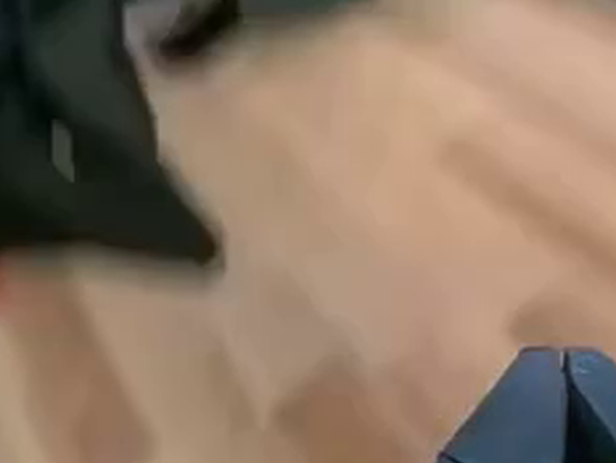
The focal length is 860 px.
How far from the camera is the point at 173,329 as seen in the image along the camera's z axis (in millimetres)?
420

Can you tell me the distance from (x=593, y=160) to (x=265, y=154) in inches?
7.32

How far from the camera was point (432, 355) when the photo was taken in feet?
1.12

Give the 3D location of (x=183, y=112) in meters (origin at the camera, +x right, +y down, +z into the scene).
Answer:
(-0.072, -0.072, 0.547)

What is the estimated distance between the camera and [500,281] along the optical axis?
0.35 metres

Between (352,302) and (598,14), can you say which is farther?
(598,14)

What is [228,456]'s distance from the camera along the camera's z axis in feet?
1.16

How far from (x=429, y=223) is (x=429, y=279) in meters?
0.03

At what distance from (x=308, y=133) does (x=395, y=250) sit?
4.50 inches

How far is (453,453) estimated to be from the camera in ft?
0.24

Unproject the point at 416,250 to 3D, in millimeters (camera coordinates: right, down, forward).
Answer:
(49, 8, 383)

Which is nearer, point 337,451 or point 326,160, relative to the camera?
point 337,451

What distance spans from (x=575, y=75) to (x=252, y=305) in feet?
0.63

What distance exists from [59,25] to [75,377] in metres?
0.21

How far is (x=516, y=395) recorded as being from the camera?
0.09 meters

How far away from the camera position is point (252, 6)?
0.56m

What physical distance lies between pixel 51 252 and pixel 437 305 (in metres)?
0.16

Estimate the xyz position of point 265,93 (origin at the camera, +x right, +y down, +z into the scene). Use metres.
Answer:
(-0.022, -0.081, 0.522)

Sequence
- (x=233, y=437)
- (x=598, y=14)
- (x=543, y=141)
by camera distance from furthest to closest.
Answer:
(x=598, y=14) → (x=543, y=141) → (x=233, y=437)

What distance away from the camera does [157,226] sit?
0.794 feet

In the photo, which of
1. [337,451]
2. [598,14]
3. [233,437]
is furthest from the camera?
[598,14]

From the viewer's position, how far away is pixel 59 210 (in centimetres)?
24.5
